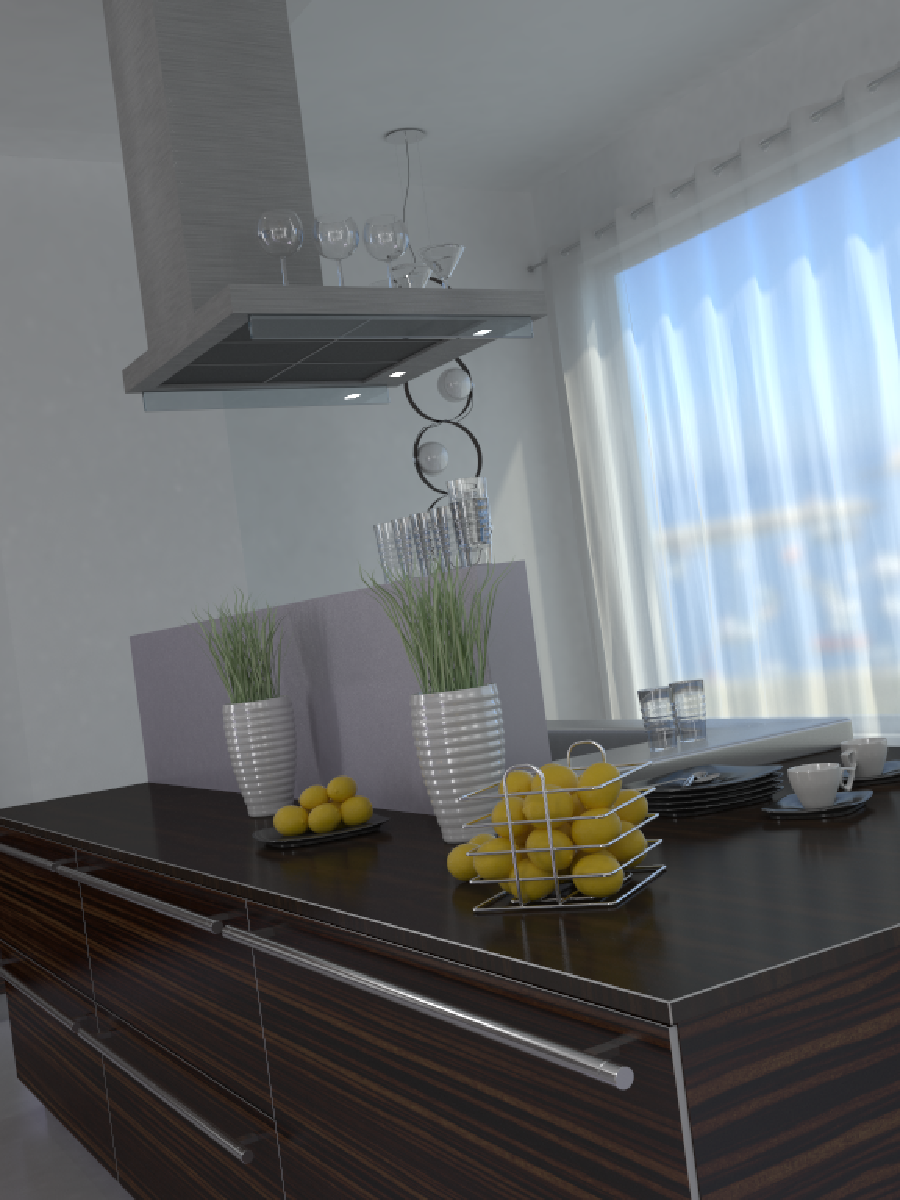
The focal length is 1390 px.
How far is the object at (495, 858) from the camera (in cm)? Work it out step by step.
Edges: (499, 836), (499, 880)
Actual span ≈ 5.4 cm
Span in the image = 880 − 836 = 44 px
Distance = focal length × actual span / span in the image = 1390 × 5.4 / 44 = 170.6 cm
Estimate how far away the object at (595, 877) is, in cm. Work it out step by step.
Edges: (572, 874), (624, 874)
Actual span ≈ 6.2 cm
Span in the image = 624 − 572 = 52 px
Distance = focal length × actual span / span in the image = 1390 × 6.2 / 52 = 165.7 cm
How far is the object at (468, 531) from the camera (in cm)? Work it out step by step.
Edges: (468, 497), (475, 564)
Actual span ≈ 12.2 cm
Span in the image = √((475 − 468)² + (564 − 497)²) = 67 px
Distance = focal length × actual span / span in the image = 1390 × 12.2 / 67 = 253.1 cm
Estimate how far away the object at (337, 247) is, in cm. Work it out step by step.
Edges: (337, 220), (342, 285)
Actual span ≈ 17.5 cm
Span in the image = √((342 − 337)² + (285 − 220)²) = 65 px
Distance = focal length × actual span / span in the image = 1390 × 17.5 / 65 = 374.2 cm
